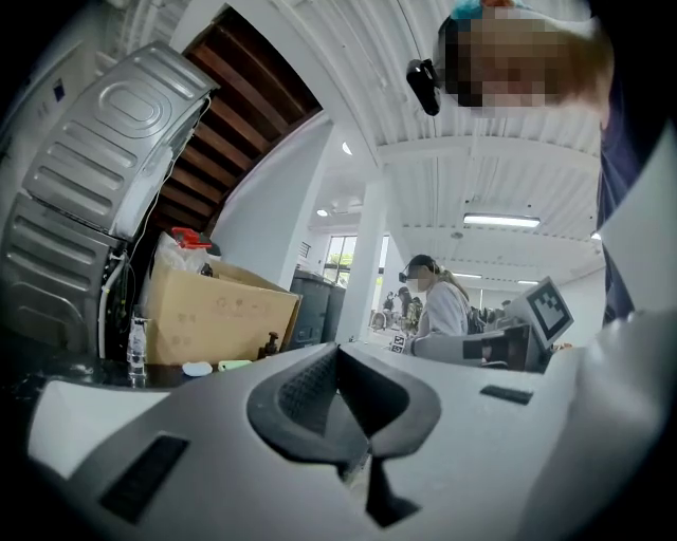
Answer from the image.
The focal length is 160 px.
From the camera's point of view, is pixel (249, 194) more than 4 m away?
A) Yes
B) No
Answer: B)
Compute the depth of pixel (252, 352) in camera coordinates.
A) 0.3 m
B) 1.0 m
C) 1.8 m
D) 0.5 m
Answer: D)
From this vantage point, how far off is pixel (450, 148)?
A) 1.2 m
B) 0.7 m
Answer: A)
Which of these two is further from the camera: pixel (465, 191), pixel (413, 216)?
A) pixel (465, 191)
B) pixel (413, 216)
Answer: B)
